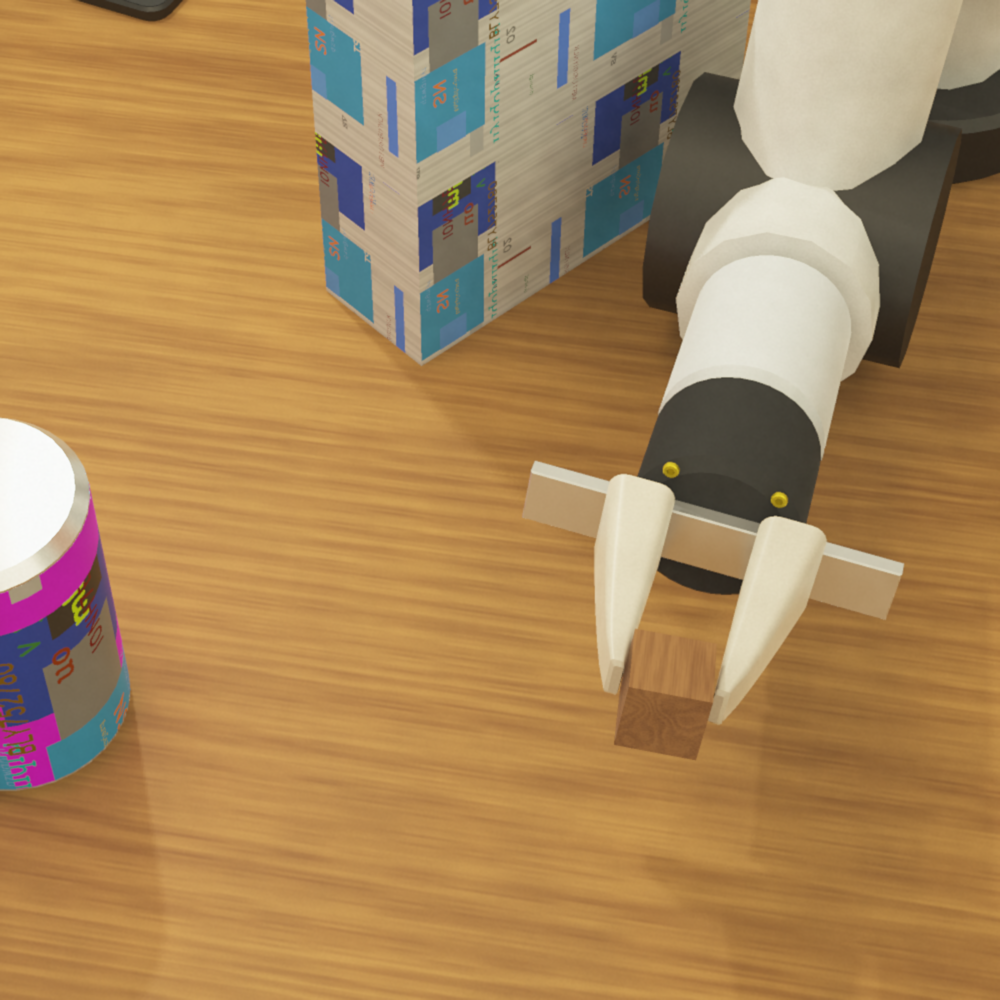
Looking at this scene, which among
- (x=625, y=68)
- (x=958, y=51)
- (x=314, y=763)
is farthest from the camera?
(x=958, y=51)

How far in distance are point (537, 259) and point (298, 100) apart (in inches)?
6.45

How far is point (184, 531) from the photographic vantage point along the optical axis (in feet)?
2.54

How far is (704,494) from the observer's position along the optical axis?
0.64 metres

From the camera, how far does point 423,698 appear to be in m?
0.73

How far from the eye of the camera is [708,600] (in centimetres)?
75.6

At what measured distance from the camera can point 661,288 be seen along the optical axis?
790 millimetres

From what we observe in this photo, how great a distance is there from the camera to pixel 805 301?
0.71 meters

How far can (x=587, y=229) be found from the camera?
85.9cm

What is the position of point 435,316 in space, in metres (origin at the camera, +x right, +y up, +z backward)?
(-0.025, 0.071, -0.818)

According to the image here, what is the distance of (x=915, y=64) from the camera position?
72.9cm

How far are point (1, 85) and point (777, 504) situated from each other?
1.556 ft

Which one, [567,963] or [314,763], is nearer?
[567,963]

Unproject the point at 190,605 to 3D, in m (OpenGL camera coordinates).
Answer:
(-0.111, -0.038, -0.752)

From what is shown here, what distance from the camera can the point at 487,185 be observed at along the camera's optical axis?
792 millimetres

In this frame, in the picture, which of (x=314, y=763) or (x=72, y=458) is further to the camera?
(x=314, y=763)

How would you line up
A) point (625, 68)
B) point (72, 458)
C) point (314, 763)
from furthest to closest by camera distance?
point (625, 68)
point (314, 763)
point (72, 458)

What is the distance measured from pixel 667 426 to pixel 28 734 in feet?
0.74

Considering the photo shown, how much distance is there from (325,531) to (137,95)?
10.74 inches

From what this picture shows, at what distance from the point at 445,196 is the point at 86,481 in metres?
0.20

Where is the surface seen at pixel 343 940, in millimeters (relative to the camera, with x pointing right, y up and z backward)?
(-49, -139, -665)

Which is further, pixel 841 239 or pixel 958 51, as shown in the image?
pixel 958 51

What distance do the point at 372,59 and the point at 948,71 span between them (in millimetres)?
279
